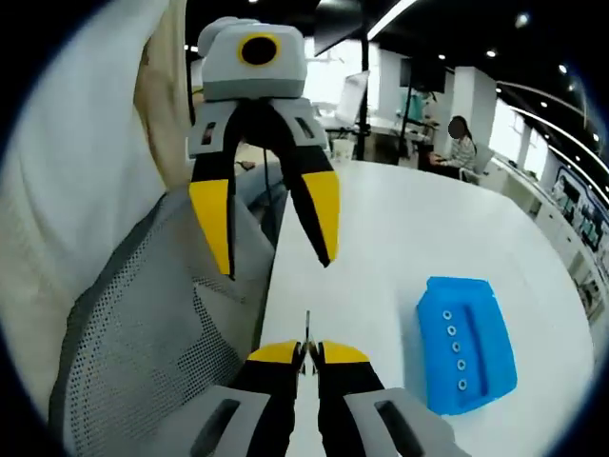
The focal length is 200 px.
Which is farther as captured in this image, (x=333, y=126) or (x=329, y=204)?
(x=333, y=126)

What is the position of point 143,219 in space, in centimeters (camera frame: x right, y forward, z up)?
(-15.5, 14.2, 2.3)

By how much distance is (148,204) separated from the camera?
0.141 metres

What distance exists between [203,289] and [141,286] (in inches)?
3.07

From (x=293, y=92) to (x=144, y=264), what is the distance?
0.201 metres

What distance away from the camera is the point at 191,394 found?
145 millimetres

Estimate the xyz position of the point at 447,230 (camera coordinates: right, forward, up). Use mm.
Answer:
(323, 380, 31)

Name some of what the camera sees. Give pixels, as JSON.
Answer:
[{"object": "container", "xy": [467, 348]}]

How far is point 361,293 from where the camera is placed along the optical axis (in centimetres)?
26.3

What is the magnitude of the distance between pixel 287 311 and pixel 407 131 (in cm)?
222.7

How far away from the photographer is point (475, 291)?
0.217m

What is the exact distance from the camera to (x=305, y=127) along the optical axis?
0.115m

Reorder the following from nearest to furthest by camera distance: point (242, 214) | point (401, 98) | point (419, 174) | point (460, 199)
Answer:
point (242, 214) → point (460, 199) → point (419, 174) → point (401, 98)

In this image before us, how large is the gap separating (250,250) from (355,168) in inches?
19.00

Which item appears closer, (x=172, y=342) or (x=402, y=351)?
(x=172, y=342)

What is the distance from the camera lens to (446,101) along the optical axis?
2599 millimetres

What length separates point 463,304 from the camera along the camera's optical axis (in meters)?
0.231

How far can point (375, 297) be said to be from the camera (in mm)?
258
